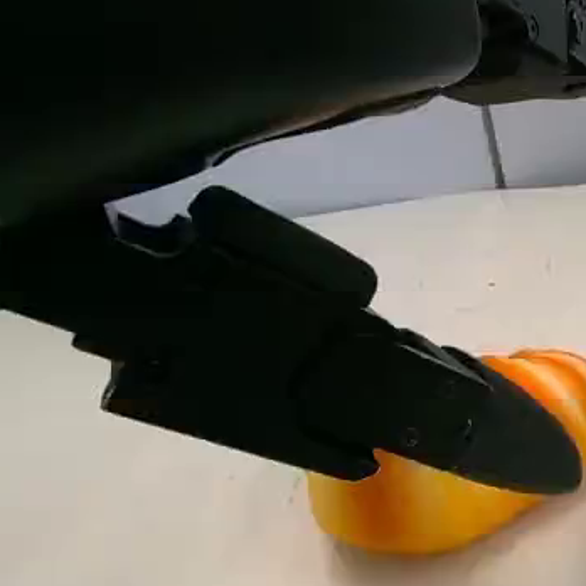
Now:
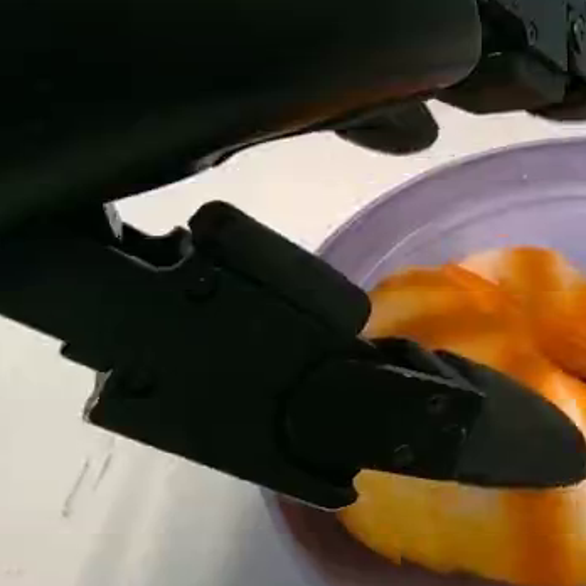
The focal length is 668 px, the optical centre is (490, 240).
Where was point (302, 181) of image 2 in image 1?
out of view
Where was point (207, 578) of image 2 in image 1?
out of view
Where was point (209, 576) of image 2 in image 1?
out of view
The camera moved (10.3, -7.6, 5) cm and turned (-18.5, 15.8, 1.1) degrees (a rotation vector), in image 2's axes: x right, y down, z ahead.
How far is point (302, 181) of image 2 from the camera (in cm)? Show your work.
Match in image 1: out of view, so can't triangulate
Depth by eye ≈ 30.8 cm
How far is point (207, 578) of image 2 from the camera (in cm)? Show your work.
Match in image 1: out of view, so can't triangulate
Depth by eye ≈ 17.4 cm
